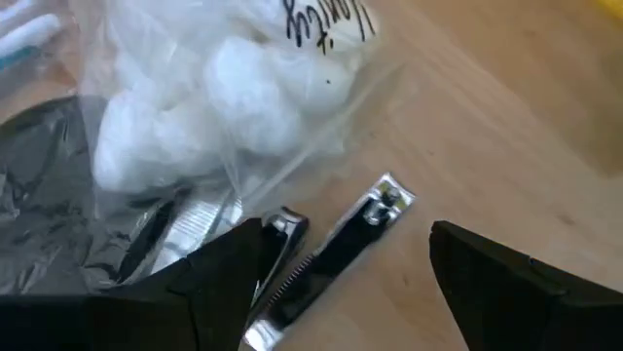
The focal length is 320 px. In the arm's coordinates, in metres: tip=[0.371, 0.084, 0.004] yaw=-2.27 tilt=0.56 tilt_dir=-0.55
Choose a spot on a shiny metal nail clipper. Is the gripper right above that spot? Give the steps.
Shiny metal nail clipper: at (335, 254)
Where the gripper would land: (343, 230)
Error right in the image ≈ -0.004 m
Error up in the image ≈ -0.008 m
Image right, in the arm's axes = (cos(yaw), sin(yaw)) = (cos(-2.27), sin(-2.27)) = (-0.644, -0.765)
Image up, in the arm's axes = (-sin(yaw), cos(yaw)) = (0.765, -0.644)
Move = error right × image right + error up × image up = -0.004 × (-0.644, -0.765) + (-0.008) × (0.765, -0.644) = (-0.004, 0.008) m
Target = tip + move = (0.371, 0.084) + (-0.004, 0.008) = (0.367, 0.092) m
Length of the move = √((-0.004)² + 0.008²) = 0.009 m
Lined up (within 0.02 m)? 0.009 < 0.02, so yes
